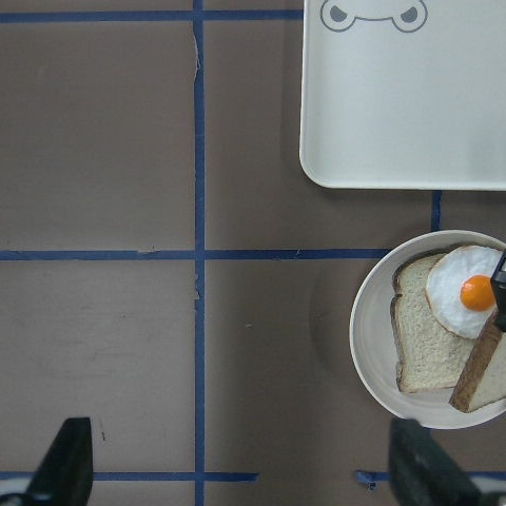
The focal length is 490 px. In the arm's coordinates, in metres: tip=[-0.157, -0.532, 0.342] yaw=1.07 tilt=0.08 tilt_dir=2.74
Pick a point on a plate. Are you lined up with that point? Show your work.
Plate: at (374, 348)
Going straight down, the gripper lands at: (216, 298)
Error right in the picture ≈ 0.159 m
Error up in the picture ≈ -0.052 m
Picture right, in the arm's axes = (cos(yaw), sin(yaw)) = (cos(1.07), sin(1.07)) = (0.480, 0.877)
Picture up, in the arm's axes = (-sin(yaw), cos(yaw)) = (-0.877, 0.480)
Move = error right * picture right + error up * picture up = 0.159 * (0.480, 0.877) + (-0.052) * (-0.877, 0.480) = (0.122, 0.114) m
Goal = tip + move = (-0.157, -0.532) + (0.122, 0.114) = (-0.035, -0.418) m
Distance to move = sqrt(0.122^2 + 0.114^2) = 0.167 m
Lined up (within 0.02 m)? 0.167 >= 0.02, so no
